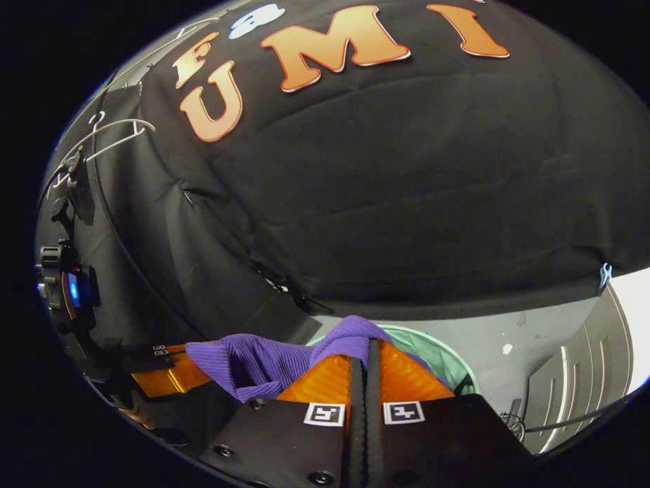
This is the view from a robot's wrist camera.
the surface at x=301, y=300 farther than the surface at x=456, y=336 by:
280 mm.
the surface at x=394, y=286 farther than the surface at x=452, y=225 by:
236 mm.
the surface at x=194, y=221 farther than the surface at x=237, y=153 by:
117 mm.
